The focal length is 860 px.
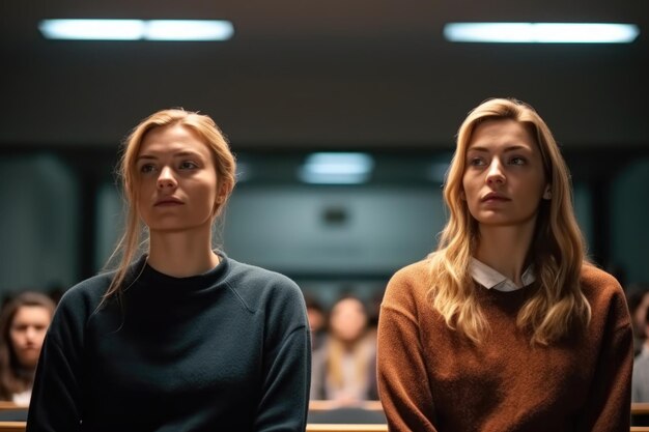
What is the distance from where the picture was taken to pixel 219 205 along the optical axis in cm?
206

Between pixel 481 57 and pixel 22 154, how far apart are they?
11.3 ft

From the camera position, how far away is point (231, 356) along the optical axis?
6.13 ft

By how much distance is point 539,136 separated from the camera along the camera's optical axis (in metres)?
1.96

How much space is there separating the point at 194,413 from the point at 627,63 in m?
5.21

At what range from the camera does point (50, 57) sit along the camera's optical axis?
6.10 metres

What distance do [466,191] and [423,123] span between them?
14.4ft

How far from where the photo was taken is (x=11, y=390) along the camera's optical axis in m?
3.18

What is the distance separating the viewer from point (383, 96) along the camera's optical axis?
6.26 m

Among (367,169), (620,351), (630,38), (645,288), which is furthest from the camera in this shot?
(367,169)

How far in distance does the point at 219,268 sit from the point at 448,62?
4424 mm

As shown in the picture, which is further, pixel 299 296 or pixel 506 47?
pixel 506 47

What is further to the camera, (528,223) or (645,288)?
(645,288)

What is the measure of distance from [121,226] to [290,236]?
5.71m

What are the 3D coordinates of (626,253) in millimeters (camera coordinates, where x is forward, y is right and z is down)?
(6461, 2271, 280)

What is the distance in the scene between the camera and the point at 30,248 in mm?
6645

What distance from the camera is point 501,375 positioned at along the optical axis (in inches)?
72.2

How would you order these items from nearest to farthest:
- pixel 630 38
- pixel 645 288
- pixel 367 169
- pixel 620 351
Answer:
pixel 620 351 → pixel 645 288 → pixel 630 38 → pixel 367 169

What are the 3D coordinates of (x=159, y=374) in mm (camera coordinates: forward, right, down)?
(1841, -354, 340)

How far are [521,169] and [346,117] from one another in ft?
14.5

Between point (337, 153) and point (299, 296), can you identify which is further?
point (337, 153)

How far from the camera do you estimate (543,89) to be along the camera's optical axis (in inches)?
243

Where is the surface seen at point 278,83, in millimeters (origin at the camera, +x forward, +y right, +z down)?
(6230, -334, -962)
